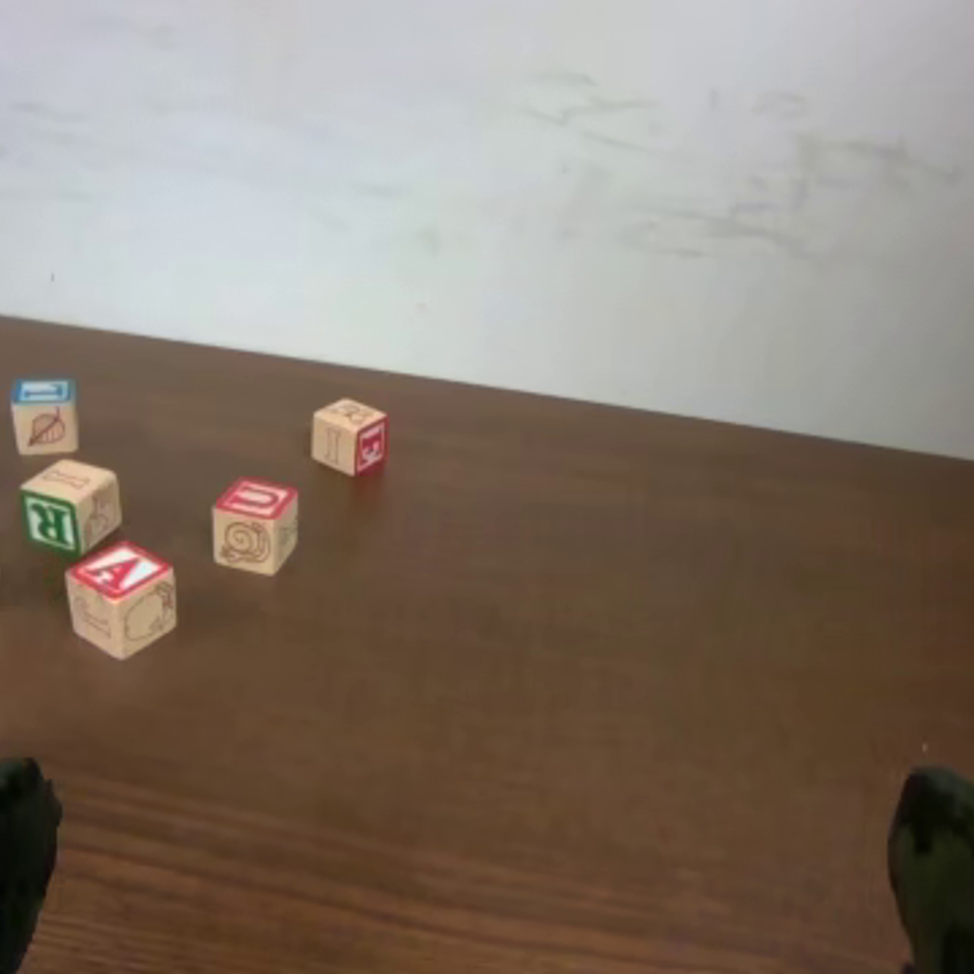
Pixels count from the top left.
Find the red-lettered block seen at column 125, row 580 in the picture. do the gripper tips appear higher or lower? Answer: lower
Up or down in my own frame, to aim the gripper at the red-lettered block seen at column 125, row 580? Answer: down
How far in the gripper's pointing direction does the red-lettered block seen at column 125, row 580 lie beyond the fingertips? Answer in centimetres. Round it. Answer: ~22 cm
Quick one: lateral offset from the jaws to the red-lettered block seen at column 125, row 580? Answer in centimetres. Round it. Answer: left by 14 cm
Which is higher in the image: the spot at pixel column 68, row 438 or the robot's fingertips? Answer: the spot at pixel column 68, row 438
